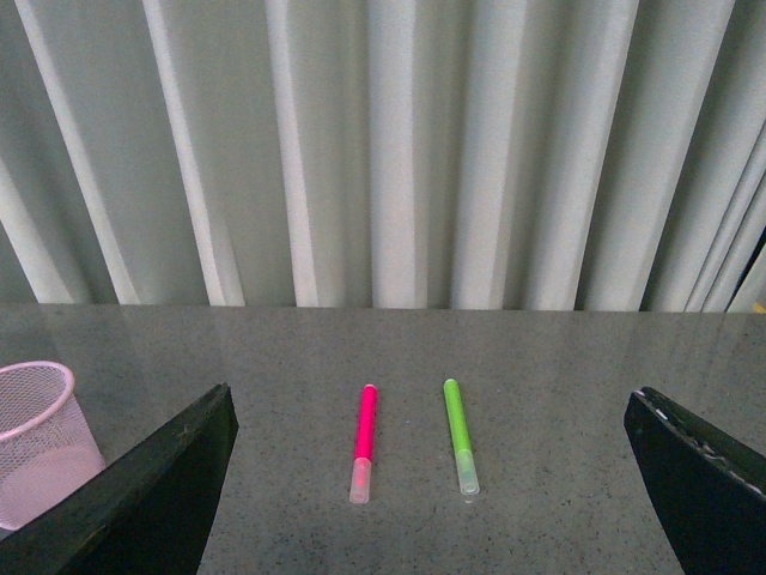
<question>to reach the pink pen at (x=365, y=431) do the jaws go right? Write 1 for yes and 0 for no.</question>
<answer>0</answer>
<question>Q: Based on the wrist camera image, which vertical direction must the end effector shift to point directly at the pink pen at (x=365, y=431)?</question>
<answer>Down</answer>
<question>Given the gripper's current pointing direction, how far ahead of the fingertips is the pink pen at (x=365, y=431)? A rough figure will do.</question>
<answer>9 inches</answer>
